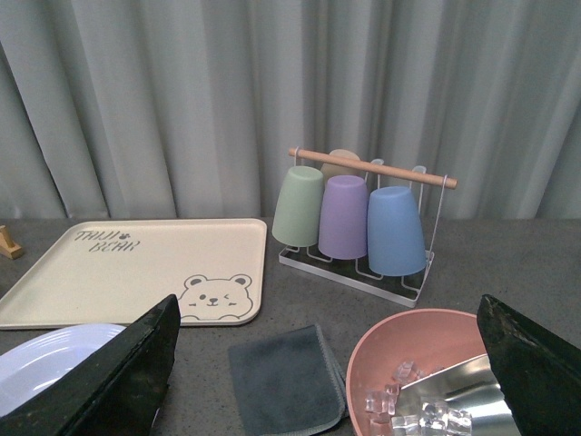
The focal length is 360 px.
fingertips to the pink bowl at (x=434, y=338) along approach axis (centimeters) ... 19.9
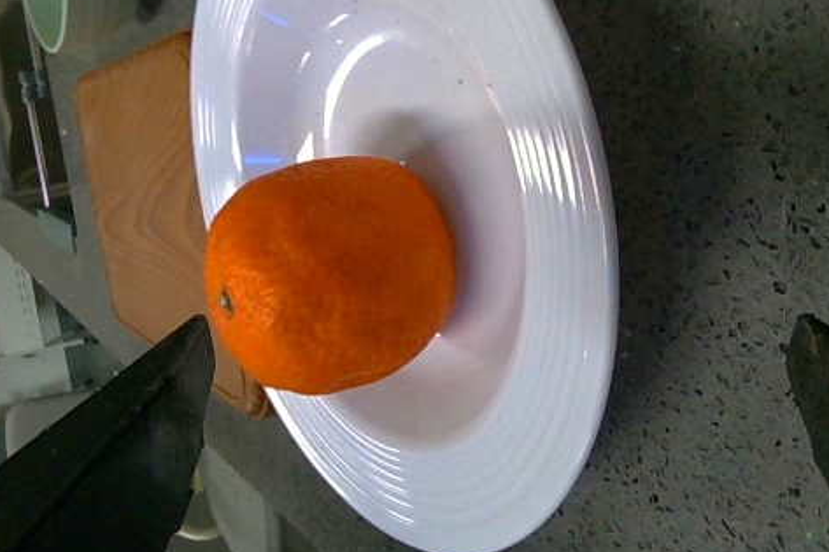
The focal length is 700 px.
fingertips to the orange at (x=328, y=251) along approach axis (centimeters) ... 7.5
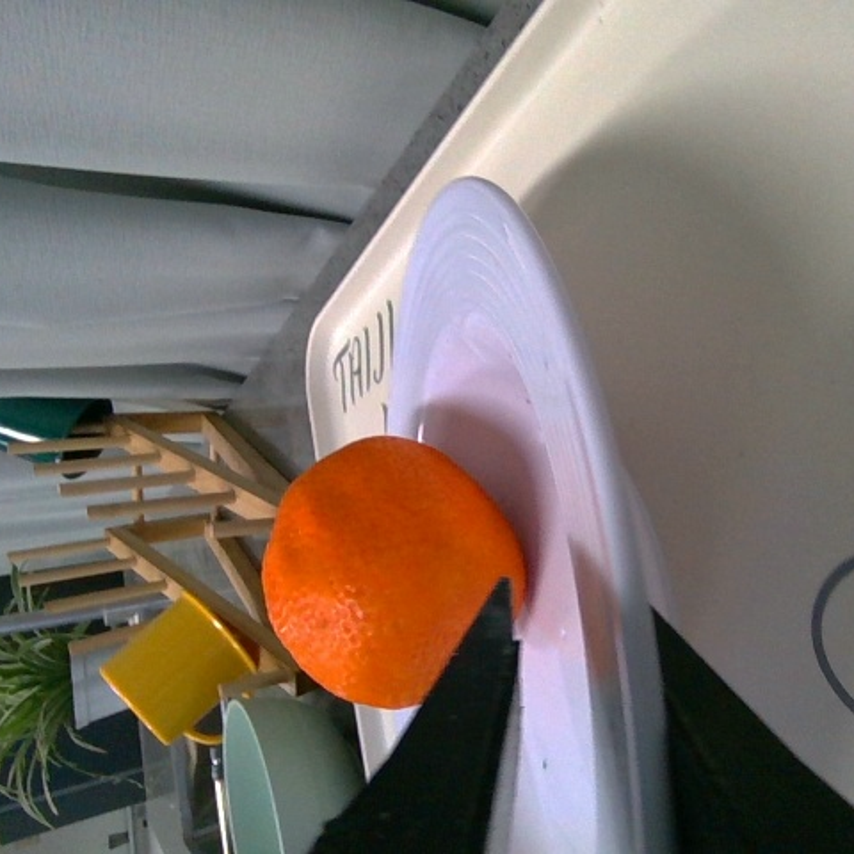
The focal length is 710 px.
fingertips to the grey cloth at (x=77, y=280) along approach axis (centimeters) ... 24.1
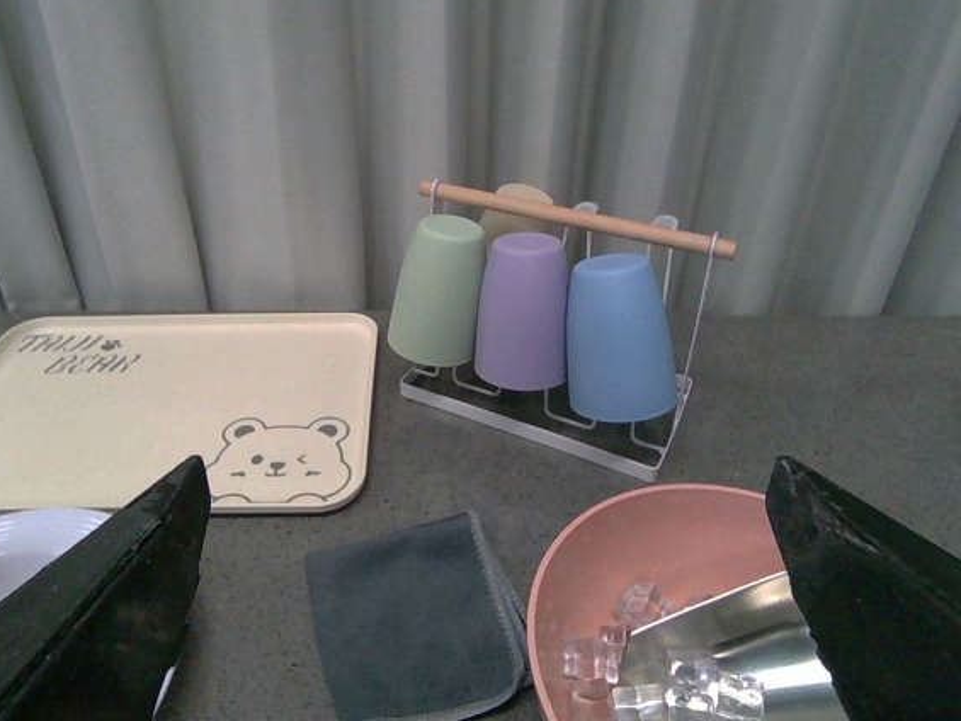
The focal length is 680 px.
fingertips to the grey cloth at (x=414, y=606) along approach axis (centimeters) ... 20.0
